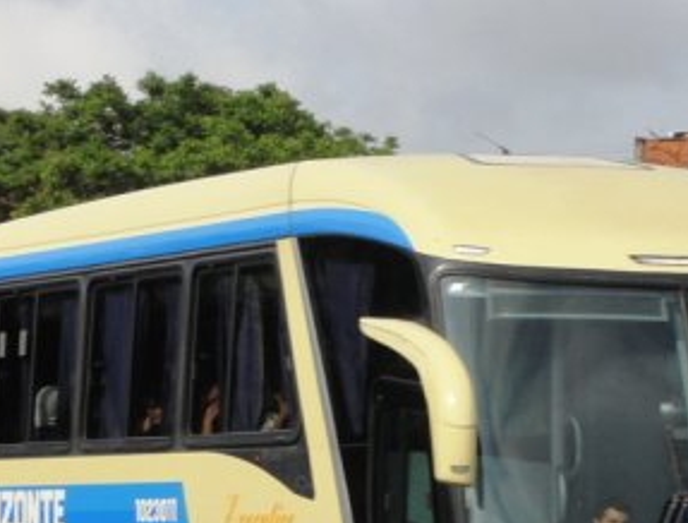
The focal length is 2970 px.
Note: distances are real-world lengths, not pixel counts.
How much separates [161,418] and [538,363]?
347 cm

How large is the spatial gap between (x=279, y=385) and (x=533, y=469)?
2.14 m

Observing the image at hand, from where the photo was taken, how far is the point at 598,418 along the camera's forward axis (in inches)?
514

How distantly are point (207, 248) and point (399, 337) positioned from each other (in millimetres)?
2833

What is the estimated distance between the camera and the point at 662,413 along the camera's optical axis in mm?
13107

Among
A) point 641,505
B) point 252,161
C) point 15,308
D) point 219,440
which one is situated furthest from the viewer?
point 252,161

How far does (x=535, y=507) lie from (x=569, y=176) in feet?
6.94

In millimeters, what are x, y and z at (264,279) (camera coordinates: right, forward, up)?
(-401, 15110, -91)

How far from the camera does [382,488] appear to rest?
539 inches

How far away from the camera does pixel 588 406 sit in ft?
42.9

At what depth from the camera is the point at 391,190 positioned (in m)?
14.1

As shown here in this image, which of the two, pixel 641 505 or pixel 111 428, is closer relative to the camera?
pixel 641 505

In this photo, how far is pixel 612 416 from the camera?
42.9 feet

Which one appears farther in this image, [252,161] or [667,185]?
[252,161]

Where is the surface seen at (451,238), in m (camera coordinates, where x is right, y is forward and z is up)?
(0.49, 13.48, 0.10)

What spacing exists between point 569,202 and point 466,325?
986mm

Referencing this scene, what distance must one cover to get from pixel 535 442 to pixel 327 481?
1.49 metres

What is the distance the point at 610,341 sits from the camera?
43.5ft

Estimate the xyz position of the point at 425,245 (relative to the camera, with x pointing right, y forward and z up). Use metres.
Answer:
(0.37, 13.53, 0.07)

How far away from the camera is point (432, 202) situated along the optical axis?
13.8 meters

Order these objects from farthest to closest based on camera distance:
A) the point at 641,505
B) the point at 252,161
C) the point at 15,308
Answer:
the point at 252,161 > the point at 15,308 > the point at 641,505

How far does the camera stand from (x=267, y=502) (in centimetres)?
1480

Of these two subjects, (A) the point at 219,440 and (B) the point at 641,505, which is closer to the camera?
(B) the point at 641,505
